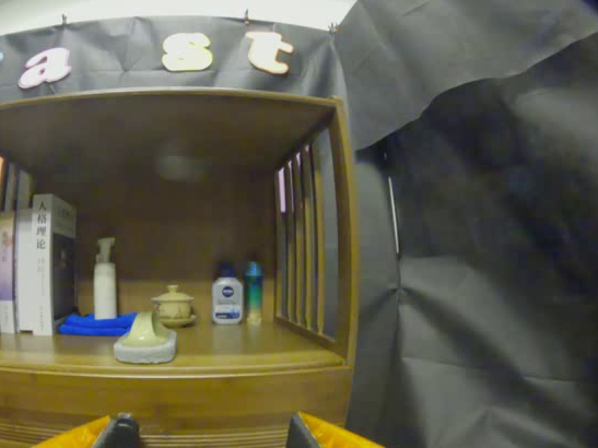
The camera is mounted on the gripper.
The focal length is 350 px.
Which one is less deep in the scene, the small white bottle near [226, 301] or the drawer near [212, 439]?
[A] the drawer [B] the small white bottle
A
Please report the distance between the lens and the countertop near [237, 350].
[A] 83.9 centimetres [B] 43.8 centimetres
B
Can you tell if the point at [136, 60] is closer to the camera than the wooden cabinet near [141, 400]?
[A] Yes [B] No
B
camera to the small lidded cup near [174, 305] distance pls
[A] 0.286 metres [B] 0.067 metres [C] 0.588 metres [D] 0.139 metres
C
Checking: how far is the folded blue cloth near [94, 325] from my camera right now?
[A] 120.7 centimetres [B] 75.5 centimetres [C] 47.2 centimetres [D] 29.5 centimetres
C
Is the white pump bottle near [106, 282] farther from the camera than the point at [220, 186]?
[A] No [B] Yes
A
